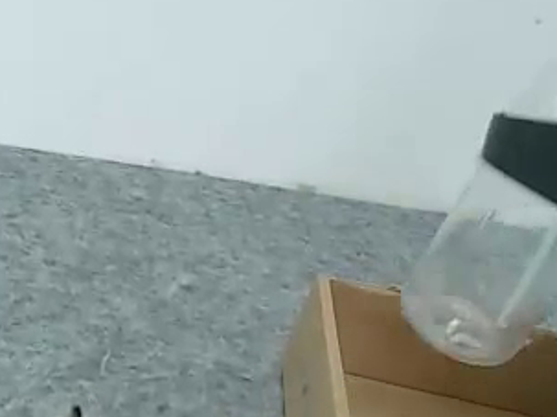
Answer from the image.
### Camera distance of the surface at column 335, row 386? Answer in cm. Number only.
29.5

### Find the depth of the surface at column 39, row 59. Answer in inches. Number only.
17.8

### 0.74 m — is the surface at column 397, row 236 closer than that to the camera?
yes

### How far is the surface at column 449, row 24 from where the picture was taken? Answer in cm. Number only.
49.6

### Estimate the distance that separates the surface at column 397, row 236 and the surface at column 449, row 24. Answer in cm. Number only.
12.4

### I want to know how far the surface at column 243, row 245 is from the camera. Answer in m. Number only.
0.458

